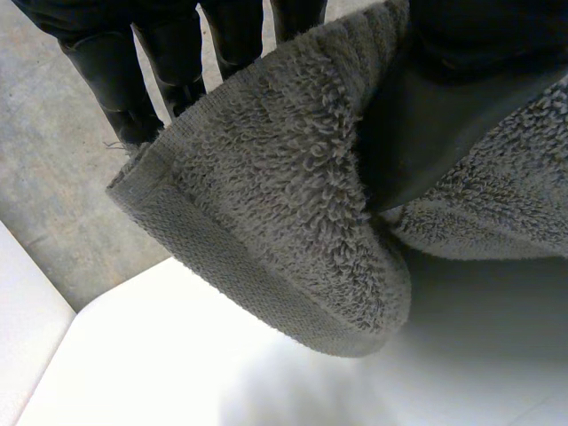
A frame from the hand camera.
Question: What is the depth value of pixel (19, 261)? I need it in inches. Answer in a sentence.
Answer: It's roughly 21.1 inches from the lens.

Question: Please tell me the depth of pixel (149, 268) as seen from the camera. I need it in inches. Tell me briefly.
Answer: Close to 25.2 inches.

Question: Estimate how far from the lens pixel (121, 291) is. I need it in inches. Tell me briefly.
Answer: Somewhere near 23.5 inches.

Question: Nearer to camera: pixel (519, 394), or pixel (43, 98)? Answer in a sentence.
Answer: That's pixel (519, 394).

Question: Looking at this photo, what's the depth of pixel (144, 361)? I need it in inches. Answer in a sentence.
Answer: It's roughly 14.8 inches from the lens.

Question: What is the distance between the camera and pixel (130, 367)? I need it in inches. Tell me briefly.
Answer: 14.8 inches from the camera.

